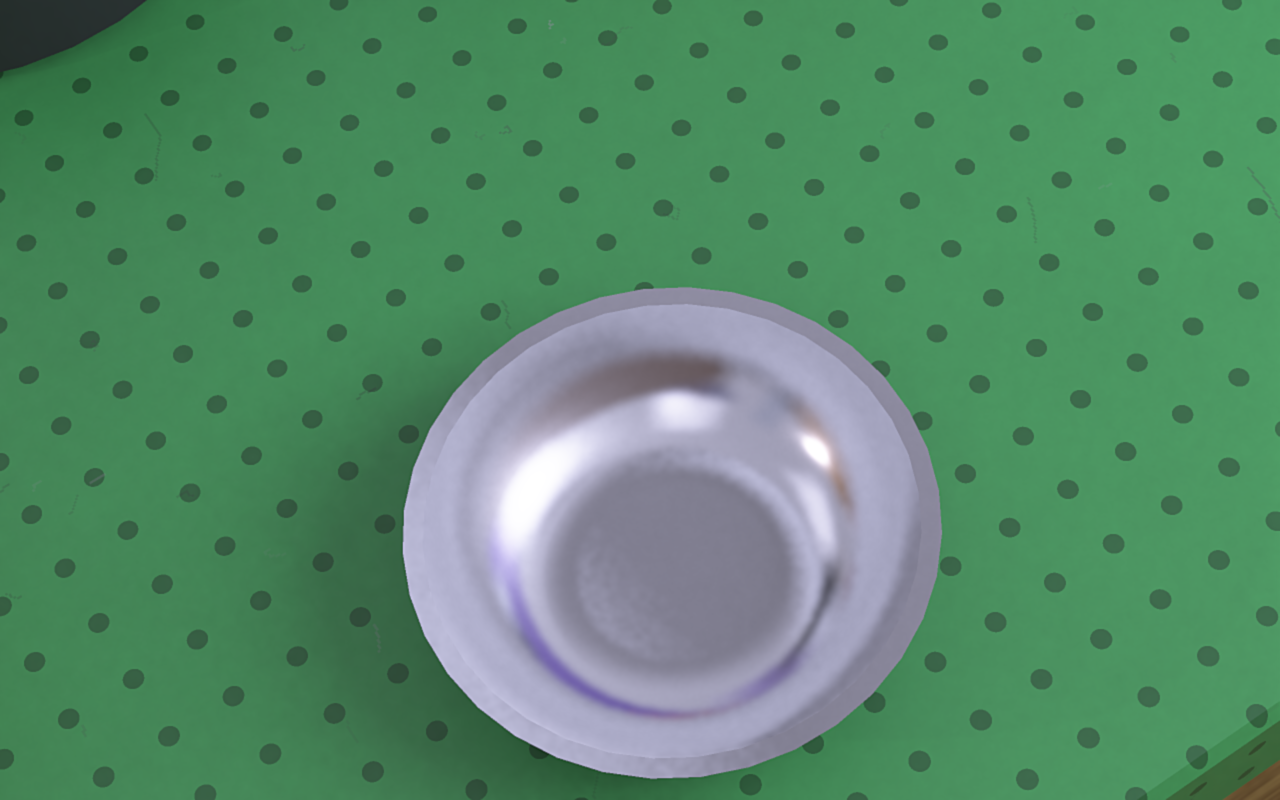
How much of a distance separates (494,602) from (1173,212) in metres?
0.131

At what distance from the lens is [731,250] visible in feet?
1.441

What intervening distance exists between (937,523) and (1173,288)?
7.0cm

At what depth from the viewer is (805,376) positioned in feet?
1.345

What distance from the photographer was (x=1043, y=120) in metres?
0.447

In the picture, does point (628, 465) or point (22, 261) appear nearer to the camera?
point (628, 465)

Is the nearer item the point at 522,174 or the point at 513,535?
the point at 513,535

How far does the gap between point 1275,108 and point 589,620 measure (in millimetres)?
147

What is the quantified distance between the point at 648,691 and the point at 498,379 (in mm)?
53

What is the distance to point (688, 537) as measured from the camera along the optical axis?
41.1 centimetres

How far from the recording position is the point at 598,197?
0.445 meters

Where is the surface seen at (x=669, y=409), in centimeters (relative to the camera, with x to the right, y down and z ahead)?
(0.5, 0.2, 41.9)

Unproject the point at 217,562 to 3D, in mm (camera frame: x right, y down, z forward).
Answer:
(-67, 26, 418)

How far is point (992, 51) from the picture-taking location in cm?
45.4

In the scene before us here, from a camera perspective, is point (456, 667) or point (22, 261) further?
point (22, 261)

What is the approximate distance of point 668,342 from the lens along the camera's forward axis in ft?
1.359

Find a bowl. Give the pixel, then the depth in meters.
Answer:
[672, 532], 0.412 meters

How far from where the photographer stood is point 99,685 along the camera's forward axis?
41.0 centimetres
